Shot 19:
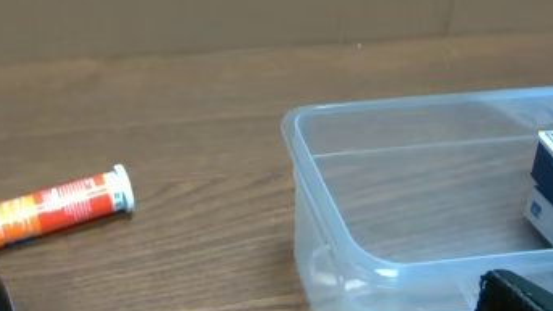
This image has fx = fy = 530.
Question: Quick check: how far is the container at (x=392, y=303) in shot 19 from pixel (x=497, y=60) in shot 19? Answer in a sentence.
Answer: The distance is about 47.9 centimeters.

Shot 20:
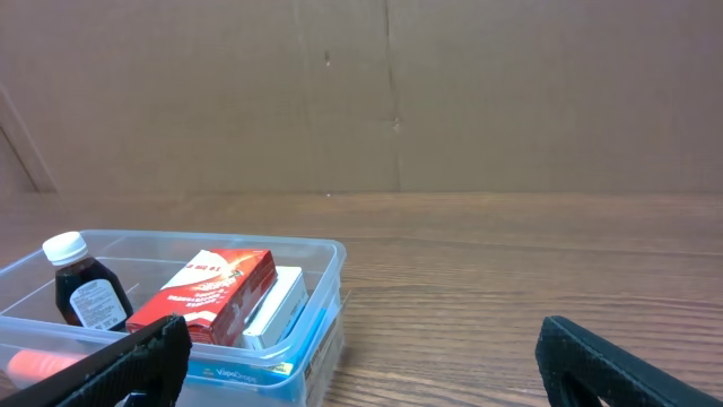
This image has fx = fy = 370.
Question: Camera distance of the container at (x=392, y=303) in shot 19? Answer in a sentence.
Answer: I'd say 22.1 centimeters.

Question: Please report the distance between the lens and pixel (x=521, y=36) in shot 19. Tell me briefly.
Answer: Around 68.5 centimeters.

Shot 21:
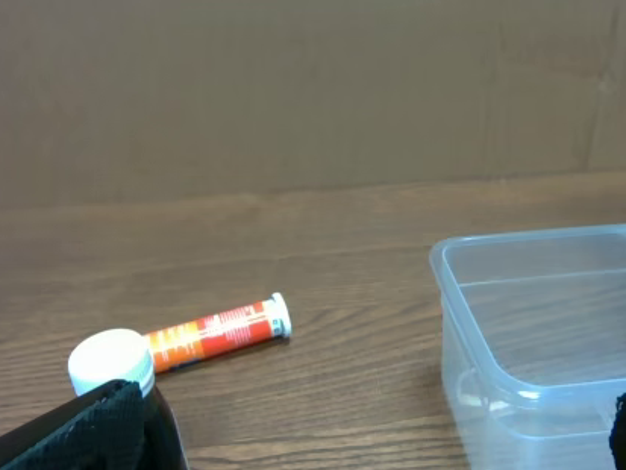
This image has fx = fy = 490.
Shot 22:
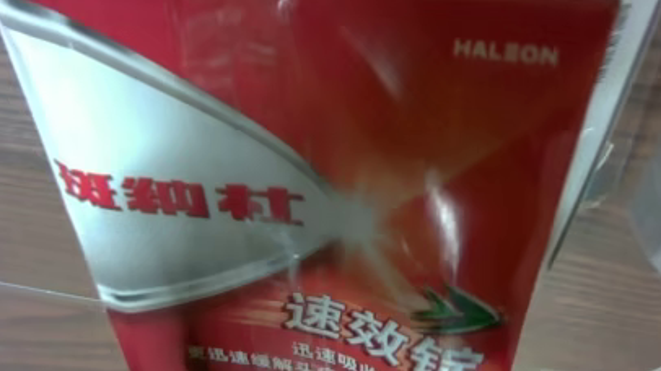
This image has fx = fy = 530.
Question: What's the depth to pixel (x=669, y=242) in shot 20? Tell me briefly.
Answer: Depth: 42.9 centimeters.

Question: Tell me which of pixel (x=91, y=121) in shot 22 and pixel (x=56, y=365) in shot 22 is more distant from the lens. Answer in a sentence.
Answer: Pixel (x=56, y=365) in shot 22 is more distant.

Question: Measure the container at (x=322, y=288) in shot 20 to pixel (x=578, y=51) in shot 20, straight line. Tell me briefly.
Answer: Roughly 47.9 centimeters in a straight line.

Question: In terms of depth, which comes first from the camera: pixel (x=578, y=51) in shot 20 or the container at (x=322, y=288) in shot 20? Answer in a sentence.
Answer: That would be the container at (x=322, y=288) in shot 20.

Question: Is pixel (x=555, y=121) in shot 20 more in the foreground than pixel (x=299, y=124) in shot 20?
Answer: Yes

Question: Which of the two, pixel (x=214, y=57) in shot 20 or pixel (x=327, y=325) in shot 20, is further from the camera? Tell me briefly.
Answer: Pixel (x=214, y=57) in shot 20, by depth.

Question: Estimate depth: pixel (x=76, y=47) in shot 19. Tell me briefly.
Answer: Estimated at 57.1 centimeters.

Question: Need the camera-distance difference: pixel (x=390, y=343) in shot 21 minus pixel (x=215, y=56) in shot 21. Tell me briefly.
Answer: Around -18.6 centimeters, I think.

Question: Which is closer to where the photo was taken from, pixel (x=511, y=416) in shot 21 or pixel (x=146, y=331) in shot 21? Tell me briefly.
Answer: Should be pixel (x=511, y=416) in shot 21.

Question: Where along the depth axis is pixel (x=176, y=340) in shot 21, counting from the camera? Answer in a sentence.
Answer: It's about 35.1 centimeters away.

